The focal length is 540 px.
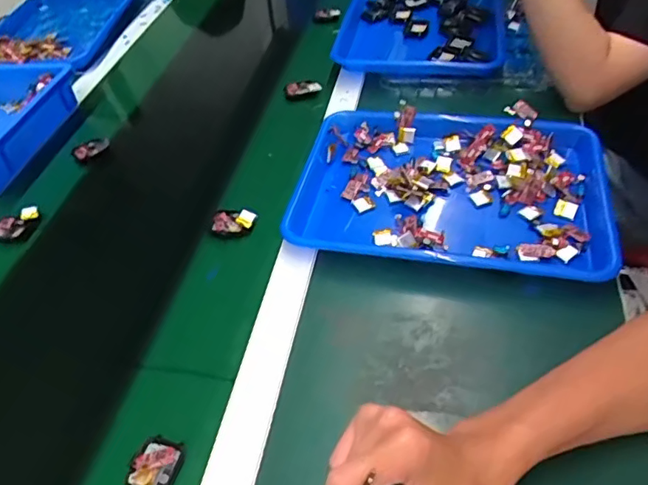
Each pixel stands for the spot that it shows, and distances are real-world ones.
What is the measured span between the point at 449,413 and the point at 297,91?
532 mm

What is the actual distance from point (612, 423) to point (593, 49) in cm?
55.8

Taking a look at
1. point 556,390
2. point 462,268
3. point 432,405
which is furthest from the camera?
point 462,268

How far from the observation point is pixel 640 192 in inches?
31.91

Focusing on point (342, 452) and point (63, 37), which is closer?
point (342, 452)

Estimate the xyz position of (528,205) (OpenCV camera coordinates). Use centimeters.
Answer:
(22.0, -4.0, 58.4)

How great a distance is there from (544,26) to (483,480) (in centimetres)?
60.6

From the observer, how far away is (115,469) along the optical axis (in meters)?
0.451

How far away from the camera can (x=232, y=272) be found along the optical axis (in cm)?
58.1

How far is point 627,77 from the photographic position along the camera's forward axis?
0.677 meters

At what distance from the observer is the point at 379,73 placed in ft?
2.543

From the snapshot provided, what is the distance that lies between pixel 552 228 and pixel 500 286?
8.9 centimetres

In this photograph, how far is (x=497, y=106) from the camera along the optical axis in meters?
0.764

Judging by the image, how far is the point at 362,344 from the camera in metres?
0.489

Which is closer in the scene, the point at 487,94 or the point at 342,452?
the point at 342,452

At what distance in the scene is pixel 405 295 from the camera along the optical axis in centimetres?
53.9

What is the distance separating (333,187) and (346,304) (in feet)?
0.575

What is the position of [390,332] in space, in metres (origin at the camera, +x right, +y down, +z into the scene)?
(0.061, 0.083, 0.501)

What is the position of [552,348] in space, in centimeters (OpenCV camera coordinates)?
(20.7, 9.6, 49.2)

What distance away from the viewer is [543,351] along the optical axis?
19.26 inches

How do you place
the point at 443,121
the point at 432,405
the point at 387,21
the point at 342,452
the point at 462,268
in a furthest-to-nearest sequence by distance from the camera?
the point at 387,21 → the point at 443,121 → the point at 462,268 → the point at 432,405 → the point at 342,452

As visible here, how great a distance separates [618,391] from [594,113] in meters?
0.420
